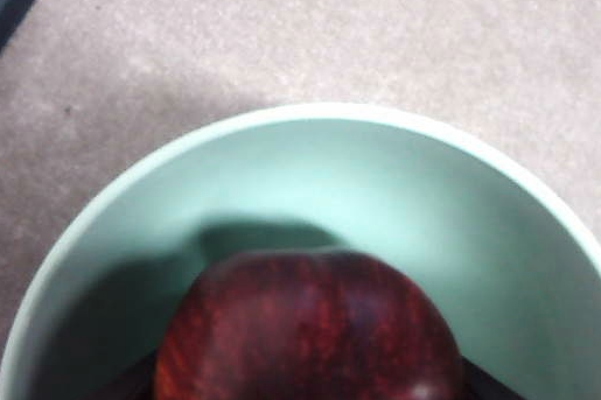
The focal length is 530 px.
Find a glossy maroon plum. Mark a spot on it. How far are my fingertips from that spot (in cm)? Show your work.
Where the fingertips would meet: pixel (307, 362), depth ≈ 12.3 cm
Glossy maroon plum: pixel (308, 383), depth ≈ 8.9 cm
Ahead = object depth - fingertip depth = 8.9 - 12.3 = -3.4 cm
Right of the fingertips ≈ 0.0 cm
Down from the fingertips ≈ -0.5 cm
Total distance = √(ahead² + right² + down²) = √((-3.4)² + 0.0² + (-0.5)²) = 3.4 cm
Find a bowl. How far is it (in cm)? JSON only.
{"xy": [391, 184], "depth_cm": 13.7}
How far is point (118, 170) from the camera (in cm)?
16.1
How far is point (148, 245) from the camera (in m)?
0.127
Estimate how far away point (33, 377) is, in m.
0.098
